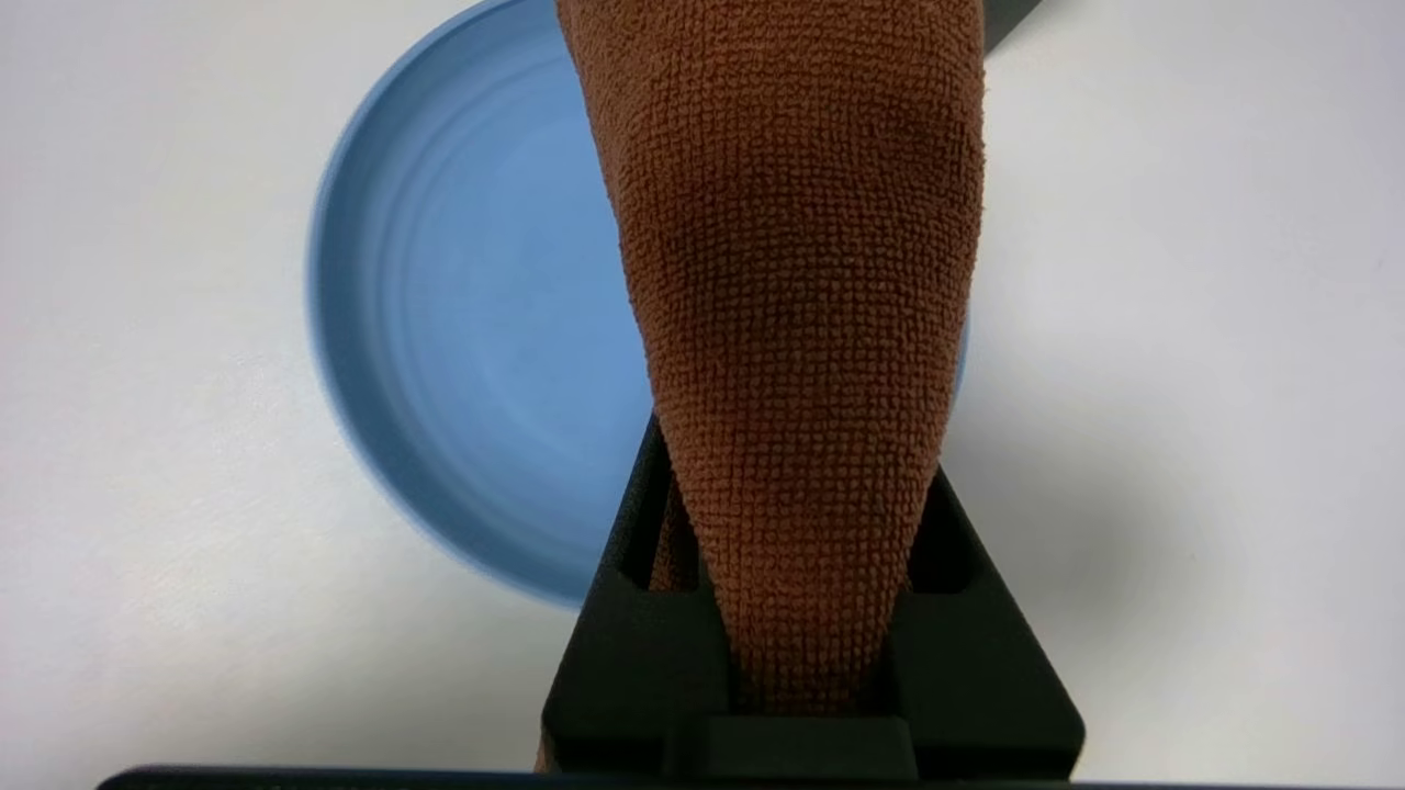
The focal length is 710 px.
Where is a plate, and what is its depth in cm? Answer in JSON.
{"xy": [462, 329], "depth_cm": 22.6}
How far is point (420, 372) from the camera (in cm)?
21.8
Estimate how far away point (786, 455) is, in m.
0.069
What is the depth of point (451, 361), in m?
0.223
